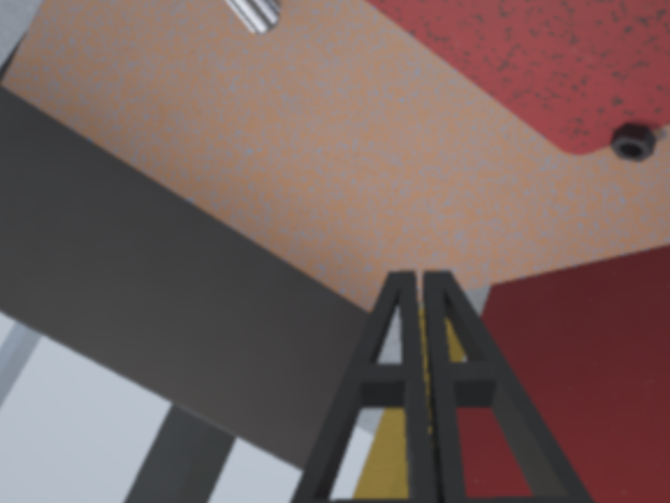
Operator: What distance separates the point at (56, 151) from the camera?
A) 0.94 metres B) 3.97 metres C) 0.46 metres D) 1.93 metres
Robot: A
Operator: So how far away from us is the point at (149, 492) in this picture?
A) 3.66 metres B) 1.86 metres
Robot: B
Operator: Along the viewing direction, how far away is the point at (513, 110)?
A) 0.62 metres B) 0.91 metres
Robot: A
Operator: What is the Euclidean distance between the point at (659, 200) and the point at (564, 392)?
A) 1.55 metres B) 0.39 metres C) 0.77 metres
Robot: B
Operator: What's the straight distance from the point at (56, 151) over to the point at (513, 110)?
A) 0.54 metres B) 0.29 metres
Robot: A
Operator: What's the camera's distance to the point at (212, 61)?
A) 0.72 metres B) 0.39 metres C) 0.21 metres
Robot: A
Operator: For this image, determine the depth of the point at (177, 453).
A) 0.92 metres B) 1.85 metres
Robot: B
